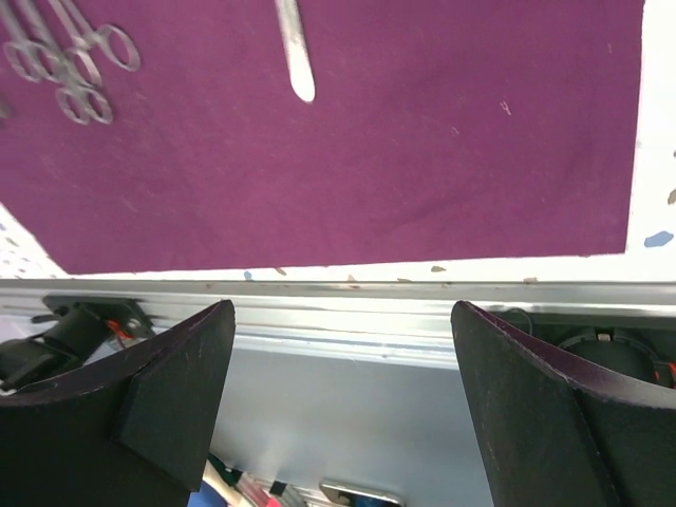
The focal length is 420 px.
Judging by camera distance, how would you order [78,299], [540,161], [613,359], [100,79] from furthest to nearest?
1. [78,299]
2. [100,79]
3. [613,359]
4. [540,161]

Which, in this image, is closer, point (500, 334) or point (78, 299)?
point (500, 334)

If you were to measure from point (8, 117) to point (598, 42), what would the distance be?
0.461 m

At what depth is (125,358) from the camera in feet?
0.300

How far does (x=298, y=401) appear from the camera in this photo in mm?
546

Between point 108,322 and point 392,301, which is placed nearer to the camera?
point 392,301

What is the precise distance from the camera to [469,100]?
23.2 centimetres

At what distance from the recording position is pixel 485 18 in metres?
0.203

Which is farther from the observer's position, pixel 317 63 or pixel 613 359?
pixel 613 359

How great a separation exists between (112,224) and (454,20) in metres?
0.377

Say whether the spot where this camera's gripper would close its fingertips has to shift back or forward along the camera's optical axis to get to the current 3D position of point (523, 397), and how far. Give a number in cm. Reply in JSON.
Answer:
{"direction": "back", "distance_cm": 6.0}

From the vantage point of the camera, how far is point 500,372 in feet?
0.335

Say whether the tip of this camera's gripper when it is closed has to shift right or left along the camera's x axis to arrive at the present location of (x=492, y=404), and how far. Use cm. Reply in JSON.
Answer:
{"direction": "right", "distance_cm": 4.0}

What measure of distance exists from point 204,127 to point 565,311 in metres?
0.300

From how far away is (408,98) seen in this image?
9.53 inches

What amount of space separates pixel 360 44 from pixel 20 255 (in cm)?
55.8

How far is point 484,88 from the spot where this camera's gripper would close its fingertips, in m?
0.154

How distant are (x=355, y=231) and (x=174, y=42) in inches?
6.98

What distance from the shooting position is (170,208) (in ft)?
1.240

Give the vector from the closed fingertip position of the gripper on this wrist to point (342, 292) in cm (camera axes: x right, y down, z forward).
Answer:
(-0.2, 1.1, 22.9)

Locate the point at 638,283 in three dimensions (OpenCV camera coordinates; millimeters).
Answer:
(192, 15, 270)

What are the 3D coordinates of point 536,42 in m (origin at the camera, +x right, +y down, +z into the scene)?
(0.094, -0.107, 0.203)

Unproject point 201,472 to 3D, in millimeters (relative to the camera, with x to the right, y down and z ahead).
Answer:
(-41, 60, 116)

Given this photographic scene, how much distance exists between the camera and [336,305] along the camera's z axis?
0.393m

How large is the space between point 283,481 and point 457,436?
446 mm

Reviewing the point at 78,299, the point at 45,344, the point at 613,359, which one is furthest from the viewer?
the point at 78,299

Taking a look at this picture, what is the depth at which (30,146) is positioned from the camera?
0.388 m
